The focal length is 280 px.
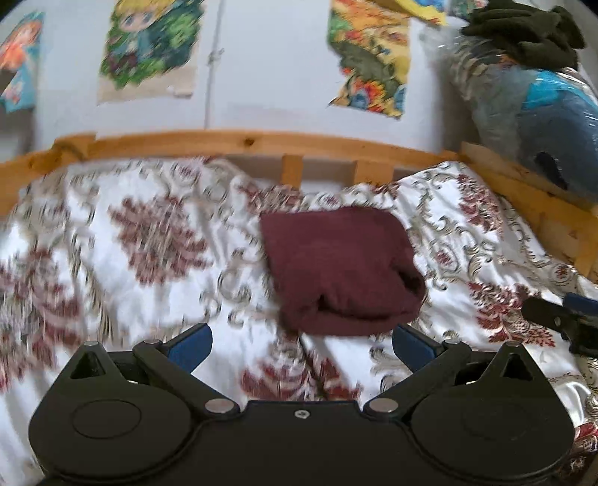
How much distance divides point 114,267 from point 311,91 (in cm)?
61.7

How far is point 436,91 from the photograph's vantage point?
70.9 cm

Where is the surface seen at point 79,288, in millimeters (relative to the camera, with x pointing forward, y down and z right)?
(219, 30, -229)

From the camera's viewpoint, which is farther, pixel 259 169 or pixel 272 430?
pixel 259 169

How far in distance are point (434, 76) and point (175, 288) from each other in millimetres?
921

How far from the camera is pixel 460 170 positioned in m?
0.63

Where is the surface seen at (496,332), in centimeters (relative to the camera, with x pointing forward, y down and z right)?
(33.7, 11.0, 29.0)

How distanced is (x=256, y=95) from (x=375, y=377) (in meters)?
0.65

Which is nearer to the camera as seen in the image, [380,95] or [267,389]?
[267,389]

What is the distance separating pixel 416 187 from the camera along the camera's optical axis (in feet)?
2.10

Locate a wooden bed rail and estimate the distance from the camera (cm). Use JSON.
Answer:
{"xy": [243, 144], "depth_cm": 58.9}

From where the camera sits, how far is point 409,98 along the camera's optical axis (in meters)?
0.70

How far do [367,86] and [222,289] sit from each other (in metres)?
0.67

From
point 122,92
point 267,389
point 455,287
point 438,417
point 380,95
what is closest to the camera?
point 438,417

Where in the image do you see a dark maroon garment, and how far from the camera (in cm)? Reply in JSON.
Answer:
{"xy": [338, 269], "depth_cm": 31.2}

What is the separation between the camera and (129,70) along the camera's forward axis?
1.530 ft

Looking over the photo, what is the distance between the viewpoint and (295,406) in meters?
0.06

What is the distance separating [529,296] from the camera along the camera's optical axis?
369 millimetres

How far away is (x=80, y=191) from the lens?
0.32 m
